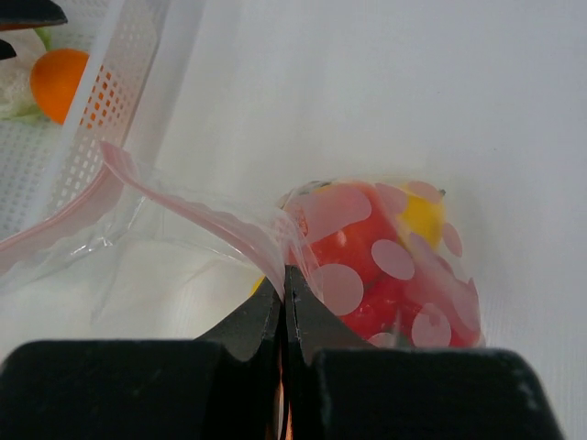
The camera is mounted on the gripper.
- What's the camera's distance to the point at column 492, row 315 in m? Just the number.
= 0.293
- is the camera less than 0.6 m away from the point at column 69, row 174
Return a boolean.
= True
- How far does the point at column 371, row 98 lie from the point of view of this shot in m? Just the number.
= 0.354
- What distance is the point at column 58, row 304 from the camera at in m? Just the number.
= 0.374
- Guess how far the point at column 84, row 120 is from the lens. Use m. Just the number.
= 0.303
